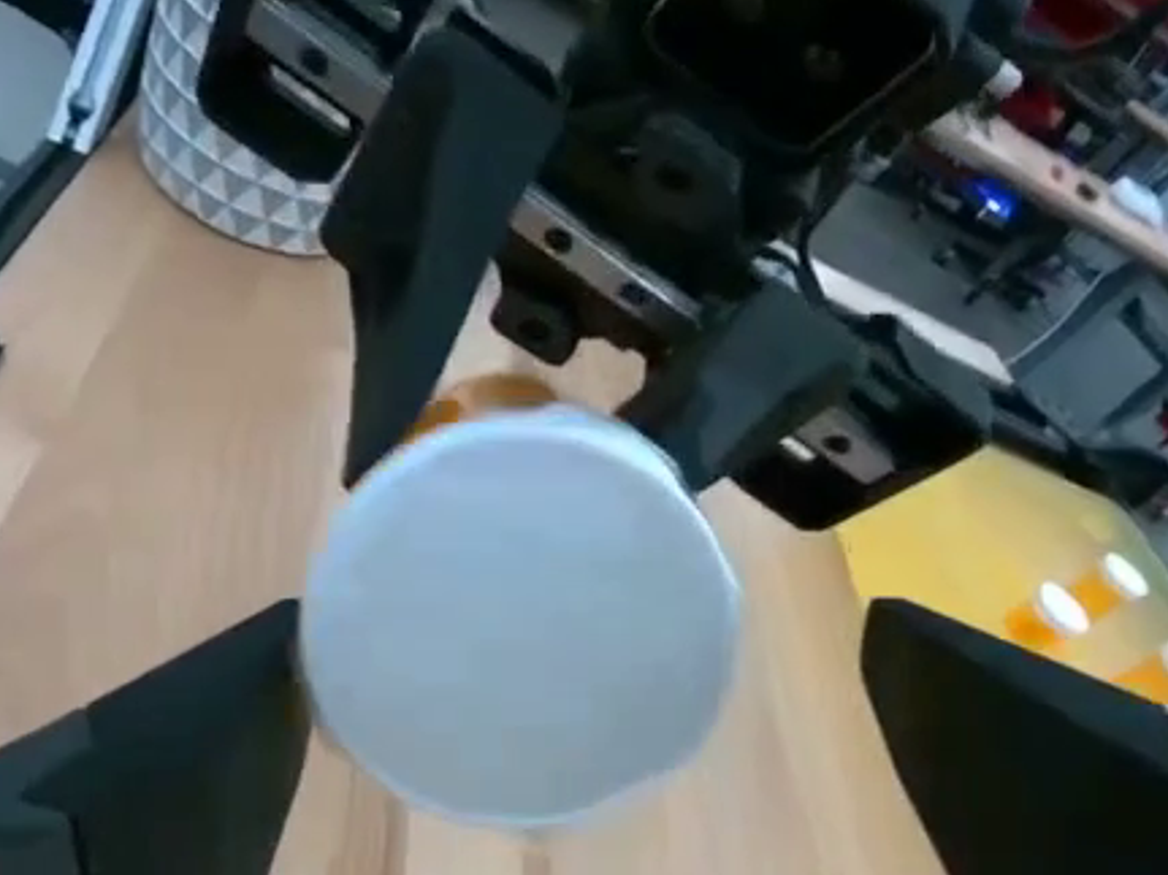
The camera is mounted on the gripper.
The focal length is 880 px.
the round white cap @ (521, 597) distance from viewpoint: 9.1 centimeters
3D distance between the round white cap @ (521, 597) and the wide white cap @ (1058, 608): 41.0 centimeters
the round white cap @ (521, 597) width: 4.6 centimeters
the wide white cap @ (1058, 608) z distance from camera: 40.7 centimeters
